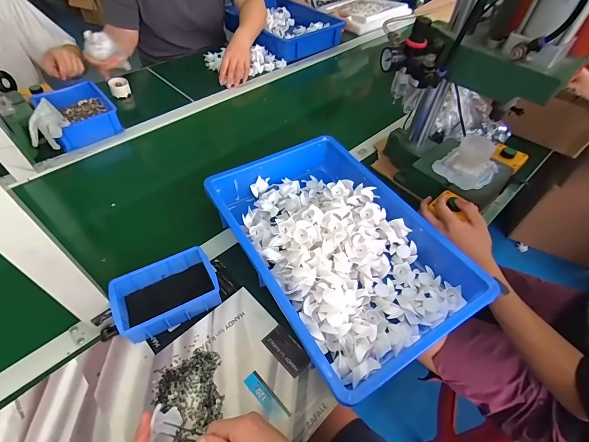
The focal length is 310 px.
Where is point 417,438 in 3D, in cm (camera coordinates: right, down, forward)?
(40.8, 72.0, 104.0)

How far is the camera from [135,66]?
4.102 ft

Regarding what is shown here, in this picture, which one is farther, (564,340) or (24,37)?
(24,37)

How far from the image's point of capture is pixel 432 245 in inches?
20.76

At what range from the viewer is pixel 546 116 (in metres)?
0.785

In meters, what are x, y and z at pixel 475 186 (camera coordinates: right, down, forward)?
(0.354, -0.067, 0.613)

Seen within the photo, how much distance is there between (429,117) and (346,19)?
736 mm

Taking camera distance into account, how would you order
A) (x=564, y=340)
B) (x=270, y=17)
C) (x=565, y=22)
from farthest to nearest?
(x=270, y=17)
(x=564, y=340)
(x=565, y=22)

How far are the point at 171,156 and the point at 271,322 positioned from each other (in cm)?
78.4

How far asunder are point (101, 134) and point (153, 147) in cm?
24.1

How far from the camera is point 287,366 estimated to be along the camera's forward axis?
0.450m

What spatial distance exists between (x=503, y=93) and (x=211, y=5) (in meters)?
1.016

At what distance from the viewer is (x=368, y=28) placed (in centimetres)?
120.5

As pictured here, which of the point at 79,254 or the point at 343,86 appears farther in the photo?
the point at 343,86

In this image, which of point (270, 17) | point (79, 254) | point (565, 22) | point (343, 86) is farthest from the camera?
point (343, 86)

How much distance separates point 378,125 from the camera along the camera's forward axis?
1.405 metres

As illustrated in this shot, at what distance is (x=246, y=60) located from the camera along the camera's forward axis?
0.945 metres

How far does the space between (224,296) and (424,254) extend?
1.152 ft

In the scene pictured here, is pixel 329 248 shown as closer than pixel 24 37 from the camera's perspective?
Yes

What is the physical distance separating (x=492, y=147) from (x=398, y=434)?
0.990 metres

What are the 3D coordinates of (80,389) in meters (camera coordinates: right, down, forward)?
(-0.291, 0.228, 0.425)

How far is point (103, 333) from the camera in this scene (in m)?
0.463

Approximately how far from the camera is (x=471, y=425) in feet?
2.799
